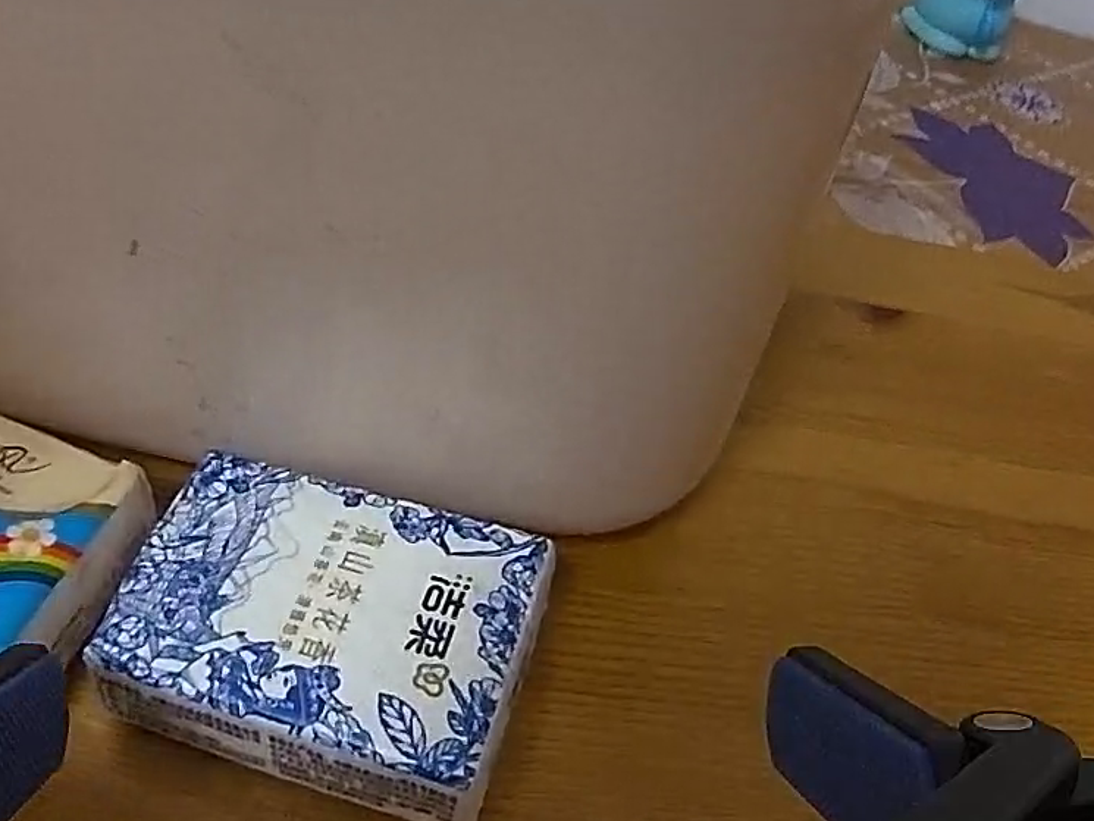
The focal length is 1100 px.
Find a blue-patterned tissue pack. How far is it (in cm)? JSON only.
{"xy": [326, 638], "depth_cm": 16.3}
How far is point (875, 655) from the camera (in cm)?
19.1
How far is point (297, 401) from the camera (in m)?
0.178
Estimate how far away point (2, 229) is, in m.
0.162
